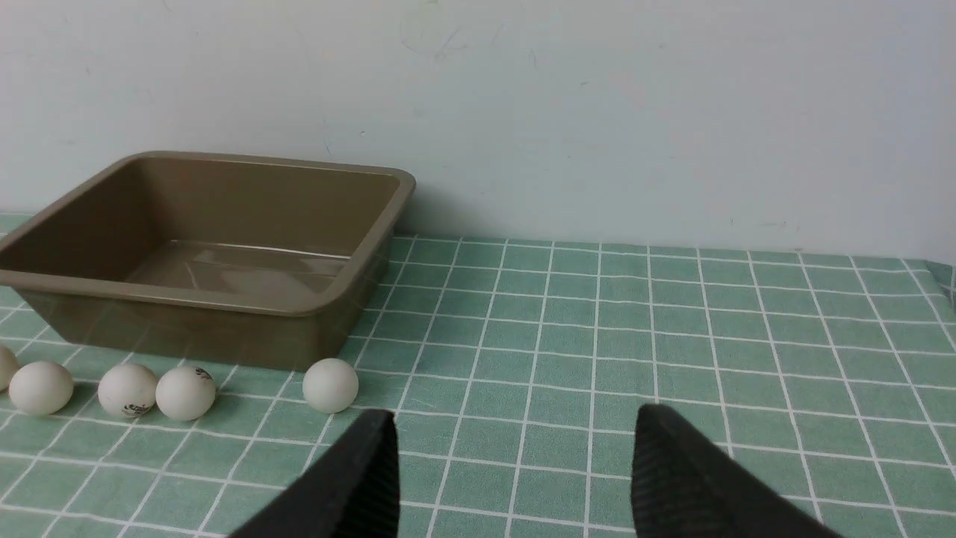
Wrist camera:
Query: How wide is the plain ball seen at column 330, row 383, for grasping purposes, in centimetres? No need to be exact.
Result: 4 centimetres
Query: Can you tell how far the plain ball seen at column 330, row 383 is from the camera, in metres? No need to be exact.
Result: 0.49 metres
